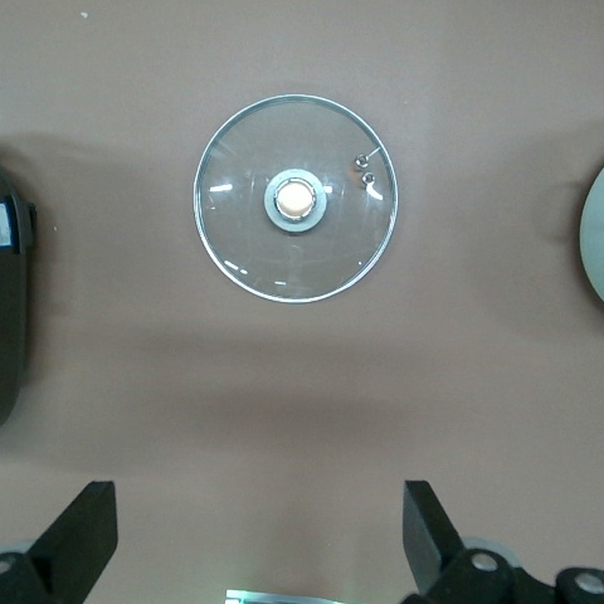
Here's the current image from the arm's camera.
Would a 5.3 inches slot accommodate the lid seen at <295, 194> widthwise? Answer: No.
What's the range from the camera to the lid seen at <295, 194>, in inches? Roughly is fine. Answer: Roughly 20 inches.
